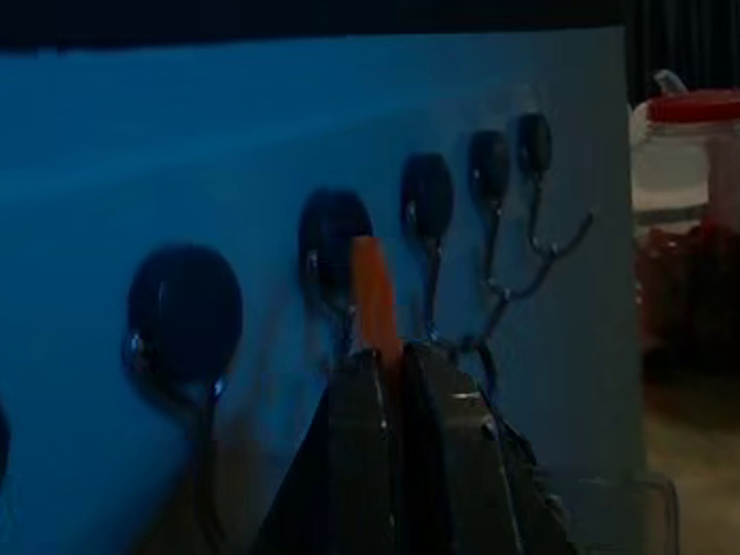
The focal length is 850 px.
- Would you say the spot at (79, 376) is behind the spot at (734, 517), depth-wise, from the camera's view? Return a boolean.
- false
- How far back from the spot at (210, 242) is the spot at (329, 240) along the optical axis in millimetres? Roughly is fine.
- ~29 mm
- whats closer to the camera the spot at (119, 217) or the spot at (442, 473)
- the spot at (442, 473)
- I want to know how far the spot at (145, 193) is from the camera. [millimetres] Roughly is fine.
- ~111 mm
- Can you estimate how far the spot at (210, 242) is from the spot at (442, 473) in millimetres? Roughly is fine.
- ~55 mm
